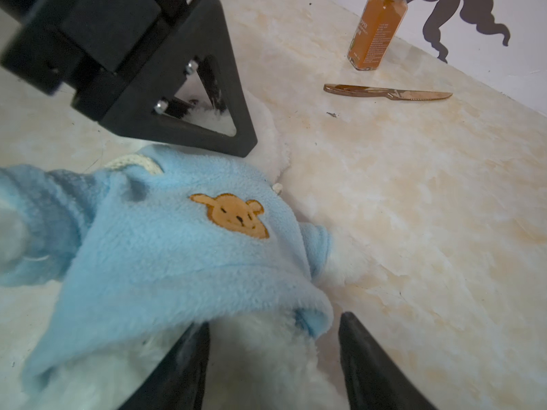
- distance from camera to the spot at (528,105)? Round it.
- Roughly 0.41 m from the viewpoint.
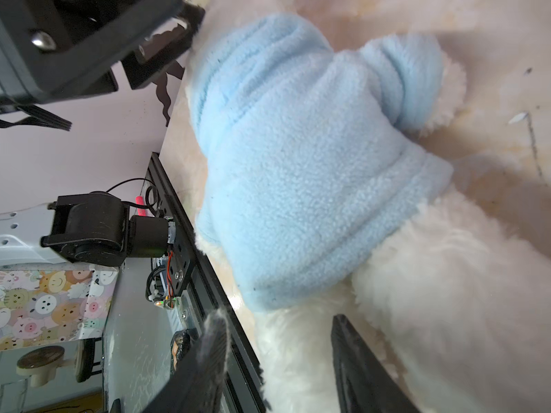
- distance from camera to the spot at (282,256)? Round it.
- Roughly 0.09 m from the viewpoint.
